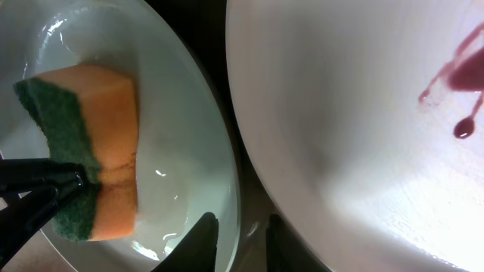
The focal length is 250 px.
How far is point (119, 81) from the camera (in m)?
0.12
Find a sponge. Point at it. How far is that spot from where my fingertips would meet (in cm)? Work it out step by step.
Where the fingertips would meet: pixel (239, 225), depth ~ 9.5 cm
Sponge: pixel (78, 98), depth ~ 10.9 cm
Ahead = object depth - fingertip depth = 10.9 - 9.5 = 1.4 cm
Right of the fingertips ~ -7.2 cm
Down from the fingertips ~ -5.1 cm
Distance = sqrt(ahead**2 + right**2 + down**2) = sqrt(1.4**2 + (-7.2)**2 + (-5.1)**2) = 8.9 cm
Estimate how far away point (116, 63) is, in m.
0.13
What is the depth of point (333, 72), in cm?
8.6
